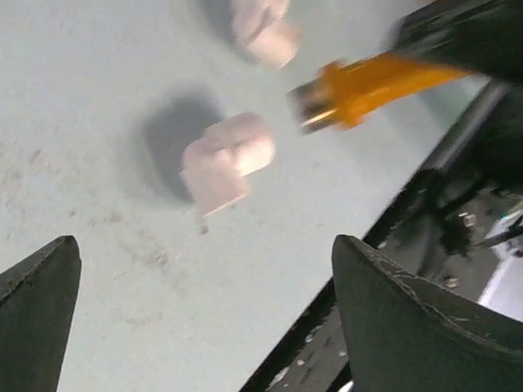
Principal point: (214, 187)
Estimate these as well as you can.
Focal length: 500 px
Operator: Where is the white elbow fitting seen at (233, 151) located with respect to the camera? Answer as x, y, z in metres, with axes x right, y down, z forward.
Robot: (0.011, -0.022, 0.298)
